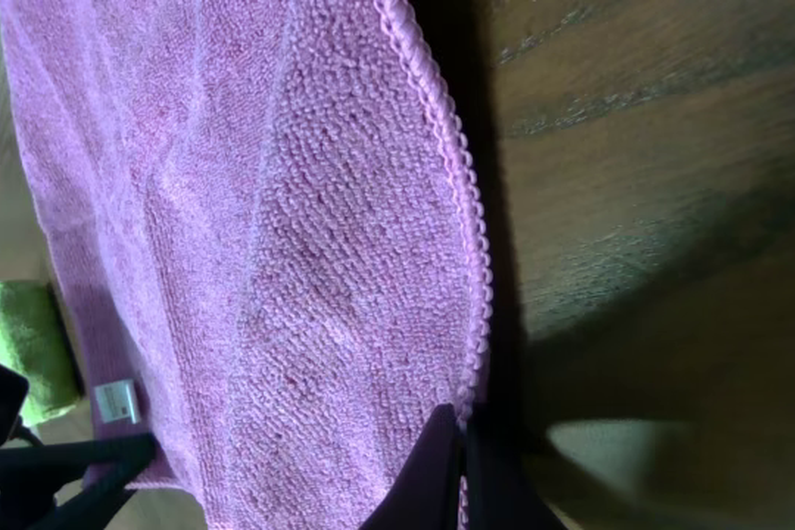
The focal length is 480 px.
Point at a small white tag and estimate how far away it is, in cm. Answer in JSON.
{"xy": [115, 395], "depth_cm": 25.8}
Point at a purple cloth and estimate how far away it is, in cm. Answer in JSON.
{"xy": [242, 145], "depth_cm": 12.8}
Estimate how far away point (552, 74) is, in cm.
7.1
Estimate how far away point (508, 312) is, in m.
0.084
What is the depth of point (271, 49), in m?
0.111
